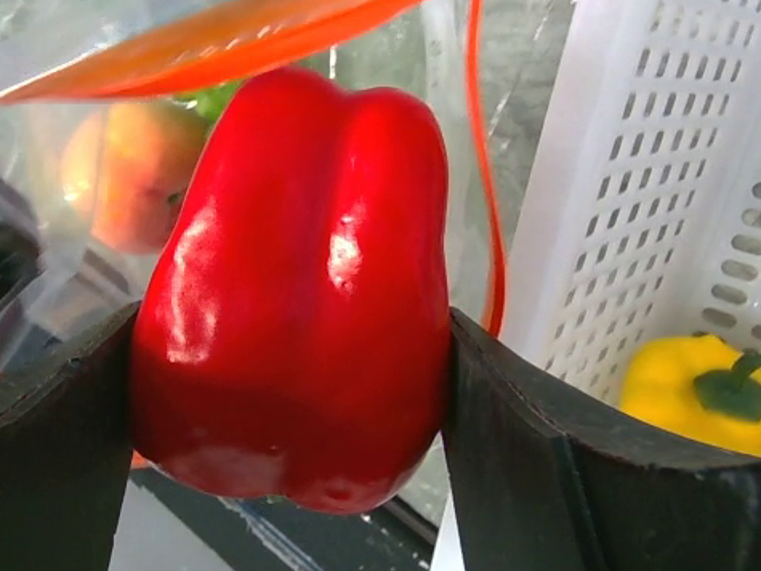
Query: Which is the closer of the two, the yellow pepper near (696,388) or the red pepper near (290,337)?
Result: red pepper
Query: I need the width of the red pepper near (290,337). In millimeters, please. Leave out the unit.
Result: 55
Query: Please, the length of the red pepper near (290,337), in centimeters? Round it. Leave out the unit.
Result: 8
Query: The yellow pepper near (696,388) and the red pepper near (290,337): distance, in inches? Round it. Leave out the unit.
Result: 6
